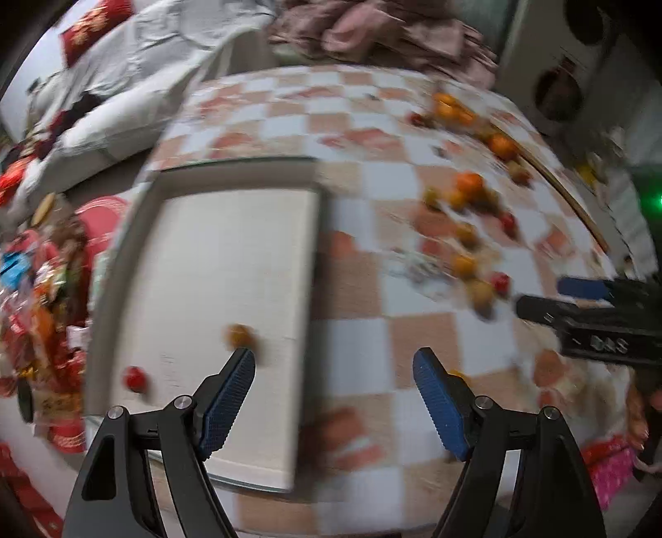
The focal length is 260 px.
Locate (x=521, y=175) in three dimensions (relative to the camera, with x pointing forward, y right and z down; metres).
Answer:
(0.276, 0.276, -0.158)

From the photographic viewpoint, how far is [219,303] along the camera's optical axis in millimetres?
206

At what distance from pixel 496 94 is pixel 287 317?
72.7 cm

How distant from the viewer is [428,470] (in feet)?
0.51

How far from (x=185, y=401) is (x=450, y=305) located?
0.705 feet

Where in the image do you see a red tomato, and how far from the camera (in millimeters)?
(135, 379), 158 millimeters

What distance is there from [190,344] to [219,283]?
61mm

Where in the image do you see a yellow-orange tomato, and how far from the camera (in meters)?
[241,335], 0.177 meters

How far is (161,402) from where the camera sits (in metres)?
0.17

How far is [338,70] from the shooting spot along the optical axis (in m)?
0.40

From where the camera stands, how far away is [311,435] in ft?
0.56

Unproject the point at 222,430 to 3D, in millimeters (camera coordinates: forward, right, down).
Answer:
(71, -38, 51)

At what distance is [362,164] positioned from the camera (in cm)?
28.2

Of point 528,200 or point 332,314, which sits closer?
point 332,314

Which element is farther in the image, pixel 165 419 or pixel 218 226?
pixel 218 226

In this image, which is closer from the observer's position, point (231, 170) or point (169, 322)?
point (169, 322)

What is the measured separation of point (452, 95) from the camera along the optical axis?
349 mm

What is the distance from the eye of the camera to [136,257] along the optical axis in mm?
225

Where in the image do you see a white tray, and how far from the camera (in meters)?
[232, 265], 0.222 meters

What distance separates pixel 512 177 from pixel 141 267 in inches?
19.56
